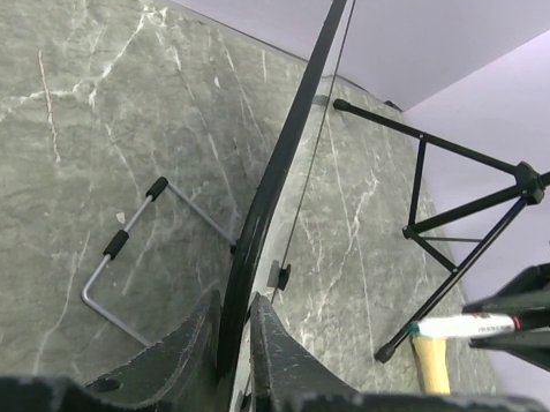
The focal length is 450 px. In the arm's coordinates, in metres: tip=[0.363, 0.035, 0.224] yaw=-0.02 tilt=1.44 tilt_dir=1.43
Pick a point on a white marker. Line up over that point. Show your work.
White marker: at (480, 324)
Going straight down, the gripper lands at: (20, 399)
Error right in the picture ≈ 0.108 m
Error up in the picture ≈ 0.011 m
Picture right, in the arm's axes = (cos(yaw), sin(yaw)) = (cos(-0.02), sin(-0.02)) = (1.000, -0.020)
Picture up, in the arm's axes = (-sin(yaw), cos(yaw)) = (0.020, 1.000)
Move = error right × picture right + error up × picture up = 0.108 × (1.000, -0.020) + 0.011 × (0.020, 1.000) = (0.108, 0.009) m
Target = tip + move = (0.363, 0.035) + (0.108, 0.009) = (0.471, 0.044) m
Length of the move = √(0.108² + 0.009²) = 0.108 m
Lined up already (within 0.02 m)? 0.108 ≥ 0.02, so no
